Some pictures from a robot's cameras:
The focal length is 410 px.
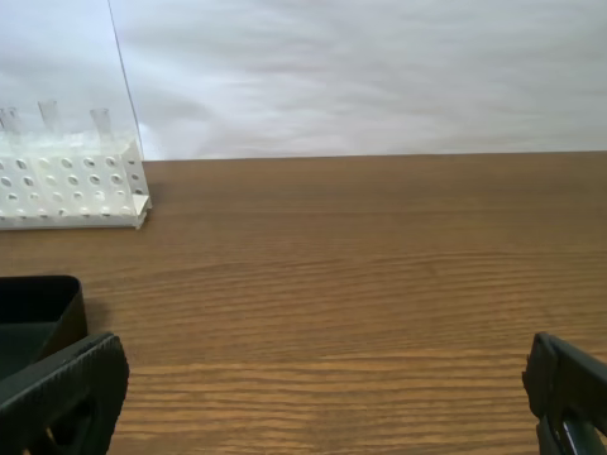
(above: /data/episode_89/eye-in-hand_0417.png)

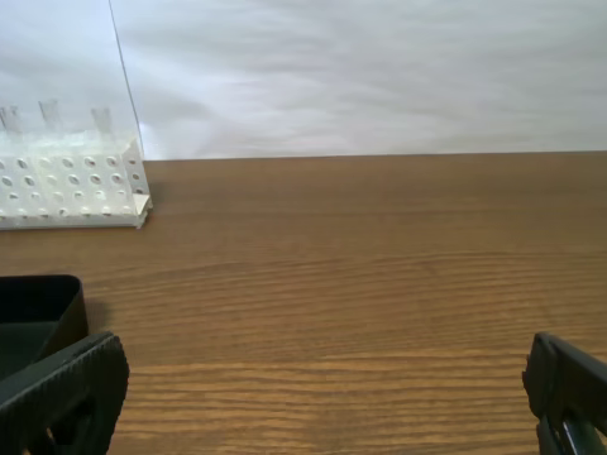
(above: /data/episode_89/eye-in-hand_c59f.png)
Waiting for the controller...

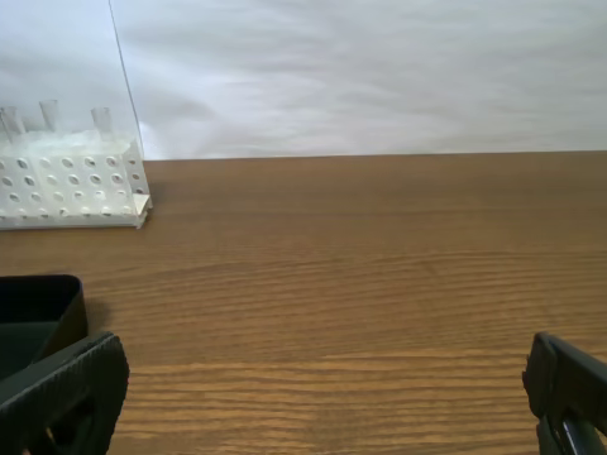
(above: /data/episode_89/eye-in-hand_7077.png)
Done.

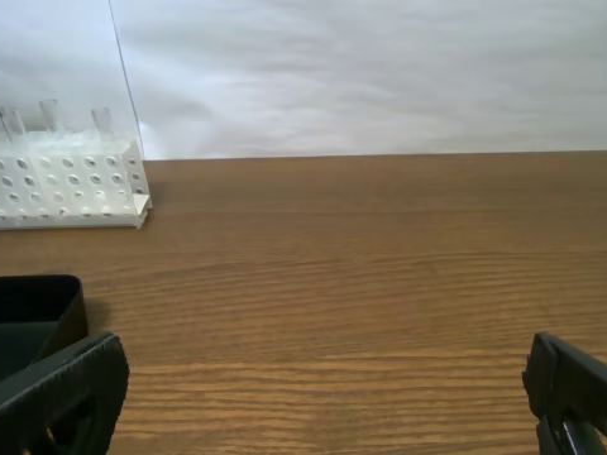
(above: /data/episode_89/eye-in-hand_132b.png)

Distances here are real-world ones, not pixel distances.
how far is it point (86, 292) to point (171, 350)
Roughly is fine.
Approximately 12 cm.

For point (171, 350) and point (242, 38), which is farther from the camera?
Point (242, 38).

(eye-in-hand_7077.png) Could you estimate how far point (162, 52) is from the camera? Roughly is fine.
Approximately 55 cm.

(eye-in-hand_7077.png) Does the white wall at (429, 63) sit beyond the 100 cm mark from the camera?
No.

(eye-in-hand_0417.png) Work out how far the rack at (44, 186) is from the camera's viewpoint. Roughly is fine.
Approximately 44 cm.

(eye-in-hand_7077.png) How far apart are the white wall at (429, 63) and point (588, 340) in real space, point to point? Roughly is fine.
Approximately 40 cm.

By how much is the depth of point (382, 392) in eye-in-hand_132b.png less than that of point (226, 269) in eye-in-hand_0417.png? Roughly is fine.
12 cm.

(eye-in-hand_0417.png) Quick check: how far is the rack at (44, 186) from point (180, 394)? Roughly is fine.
Approximately 28 cm.

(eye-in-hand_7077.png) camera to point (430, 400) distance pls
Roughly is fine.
Approximately 27 cm.

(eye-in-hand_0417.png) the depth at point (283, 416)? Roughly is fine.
Approximately 27 cm.

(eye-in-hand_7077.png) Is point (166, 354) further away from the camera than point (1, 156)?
No.

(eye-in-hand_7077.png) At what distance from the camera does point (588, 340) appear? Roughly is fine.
Approximately 31 cm.

